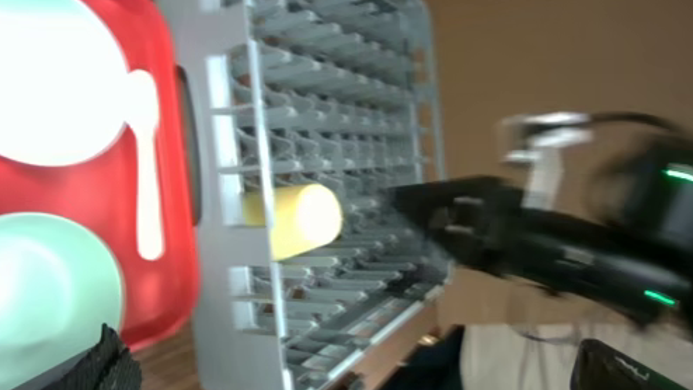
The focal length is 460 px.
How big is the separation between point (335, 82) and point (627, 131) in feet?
1.85

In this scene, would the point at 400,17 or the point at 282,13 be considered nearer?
the point at 282,13

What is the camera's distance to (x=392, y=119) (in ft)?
2.41

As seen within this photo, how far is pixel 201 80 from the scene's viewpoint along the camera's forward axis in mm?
399

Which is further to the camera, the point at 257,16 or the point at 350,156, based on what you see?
the point at 350,156

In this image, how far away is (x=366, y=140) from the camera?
672mm

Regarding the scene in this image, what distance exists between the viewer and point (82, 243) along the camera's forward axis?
30.9 centimetres

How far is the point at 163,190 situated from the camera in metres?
0.40

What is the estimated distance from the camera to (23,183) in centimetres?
31.0

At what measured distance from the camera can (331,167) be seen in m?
0.59

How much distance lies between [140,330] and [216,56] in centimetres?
23.6

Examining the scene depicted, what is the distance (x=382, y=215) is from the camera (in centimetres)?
69.0

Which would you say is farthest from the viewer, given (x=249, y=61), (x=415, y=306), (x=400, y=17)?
(x=400, y=17)

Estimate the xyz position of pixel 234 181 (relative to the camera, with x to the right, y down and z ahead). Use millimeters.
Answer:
(-98, -12, 401)

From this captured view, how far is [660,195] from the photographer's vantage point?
28.1cm

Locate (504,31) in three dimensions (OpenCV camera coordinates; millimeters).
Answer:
(310, -321, 888)

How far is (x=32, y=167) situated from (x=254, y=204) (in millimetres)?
162

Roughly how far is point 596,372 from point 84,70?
360 mm

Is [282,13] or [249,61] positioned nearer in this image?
[249,61]

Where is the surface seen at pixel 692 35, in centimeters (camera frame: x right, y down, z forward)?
(57.9, -26.7, 74.5)

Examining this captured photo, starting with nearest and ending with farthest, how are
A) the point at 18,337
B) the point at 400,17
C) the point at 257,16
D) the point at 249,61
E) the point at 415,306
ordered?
1. the point at 18,337
2. the point at 249,61
3. the point at 257,16
4. the point at 415,306
5. the point at 400,17

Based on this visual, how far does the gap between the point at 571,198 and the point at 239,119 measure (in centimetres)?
71.1

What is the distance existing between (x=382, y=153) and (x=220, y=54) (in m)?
0.37
